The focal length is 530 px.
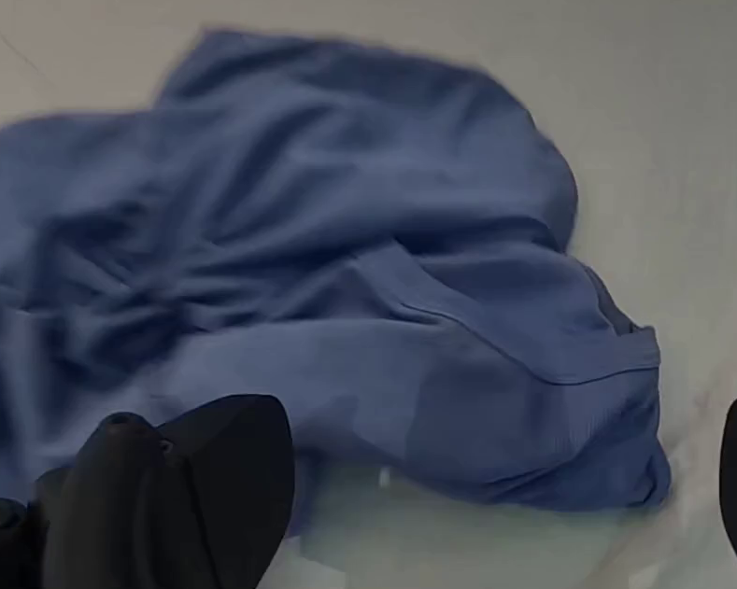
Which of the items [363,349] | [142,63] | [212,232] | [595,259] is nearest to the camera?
[363,349]

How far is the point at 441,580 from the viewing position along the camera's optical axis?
203mm

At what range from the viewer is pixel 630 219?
10.97 inches

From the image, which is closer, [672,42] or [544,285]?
[544,285]

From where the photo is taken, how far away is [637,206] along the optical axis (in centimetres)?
28.3

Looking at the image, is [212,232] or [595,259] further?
[595,259]

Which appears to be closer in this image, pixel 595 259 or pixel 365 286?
pixel 365 286

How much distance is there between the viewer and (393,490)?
22.1 centimetres

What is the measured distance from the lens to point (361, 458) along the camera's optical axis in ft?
0.660

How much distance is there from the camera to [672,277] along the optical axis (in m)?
0.259

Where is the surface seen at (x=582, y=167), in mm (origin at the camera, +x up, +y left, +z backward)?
(76, -130, -299)

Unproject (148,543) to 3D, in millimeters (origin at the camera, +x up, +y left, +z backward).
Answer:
(-35, 32, -68)

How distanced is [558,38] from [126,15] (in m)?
0.370

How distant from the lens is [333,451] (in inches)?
8.18

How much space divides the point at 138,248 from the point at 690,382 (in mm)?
271

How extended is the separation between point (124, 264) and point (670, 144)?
0.336 metres

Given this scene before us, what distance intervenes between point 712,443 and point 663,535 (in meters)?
0.052

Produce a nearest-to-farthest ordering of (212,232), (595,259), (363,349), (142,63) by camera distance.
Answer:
(363,349) → (212,232) → (595,259) → (142,63)

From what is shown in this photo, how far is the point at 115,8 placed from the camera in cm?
39.9

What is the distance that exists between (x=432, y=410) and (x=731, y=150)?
291mm

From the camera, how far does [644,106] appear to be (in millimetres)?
324

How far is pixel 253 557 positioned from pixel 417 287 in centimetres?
13.8

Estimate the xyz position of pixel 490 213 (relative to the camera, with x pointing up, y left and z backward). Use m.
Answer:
(0.036, -0.054, -0.230)
